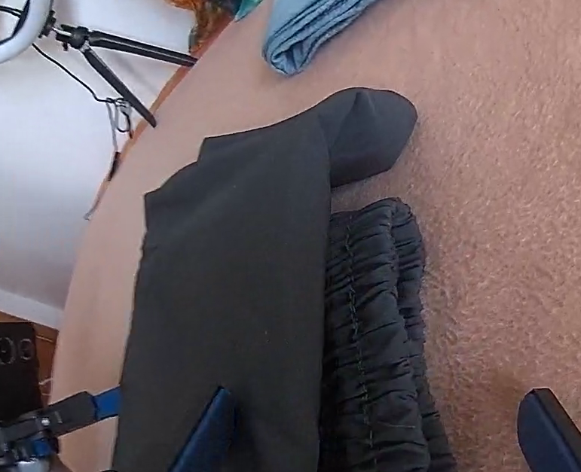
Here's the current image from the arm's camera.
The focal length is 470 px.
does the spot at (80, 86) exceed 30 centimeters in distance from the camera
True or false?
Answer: true
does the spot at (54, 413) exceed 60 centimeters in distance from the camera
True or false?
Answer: false
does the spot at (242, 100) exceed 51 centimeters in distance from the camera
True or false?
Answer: false
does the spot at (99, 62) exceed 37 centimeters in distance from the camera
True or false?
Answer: true
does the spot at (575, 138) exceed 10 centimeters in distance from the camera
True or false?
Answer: true
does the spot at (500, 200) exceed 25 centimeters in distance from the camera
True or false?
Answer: false
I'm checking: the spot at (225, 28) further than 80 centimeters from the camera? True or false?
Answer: false
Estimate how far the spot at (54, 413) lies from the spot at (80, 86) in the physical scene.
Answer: roughly 56.4 centimeters
